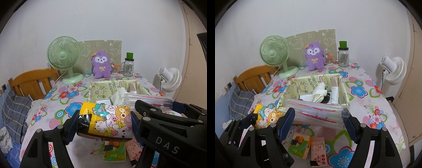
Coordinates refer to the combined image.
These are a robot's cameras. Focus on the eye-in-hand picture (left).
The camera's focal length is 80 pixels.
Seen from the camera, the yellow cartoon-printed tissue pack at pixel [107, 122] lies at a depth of 9.3 centimeters.
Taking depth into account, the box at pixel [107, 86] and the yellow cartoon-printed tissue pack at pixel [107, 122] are 22.6 centimeters apart.
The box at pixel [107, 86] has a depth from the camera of 31.2 centimeters.
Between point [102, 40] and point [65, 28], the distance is 33.6 centimeters.
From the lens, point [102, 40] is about 54.9 centimeters away.
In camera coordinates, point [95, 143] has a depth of 19.2 centimeters.
